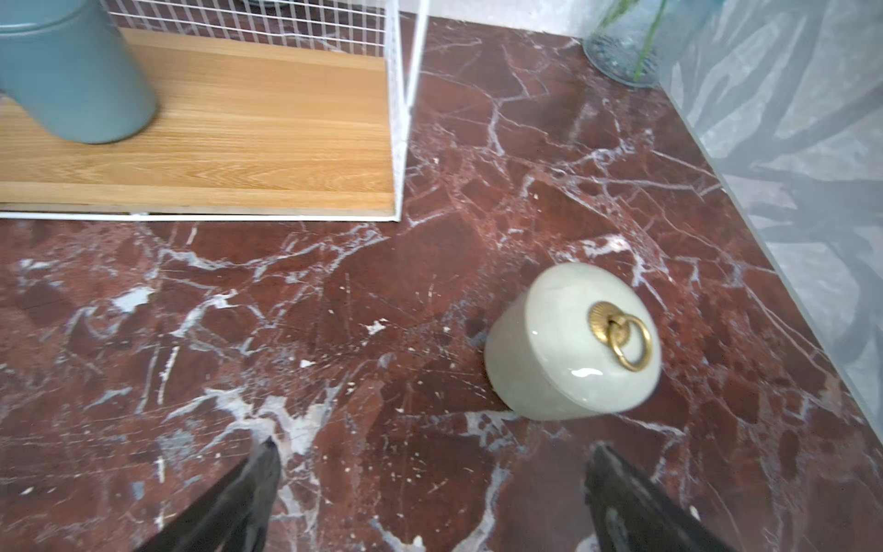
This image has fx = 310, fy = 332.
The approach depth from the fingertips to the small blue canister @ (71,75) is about 16.2 centimetres.
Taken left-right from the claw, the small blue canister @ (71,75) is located 22.7 centimetres left.
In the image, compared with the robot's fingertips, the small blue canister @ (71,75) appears higher.
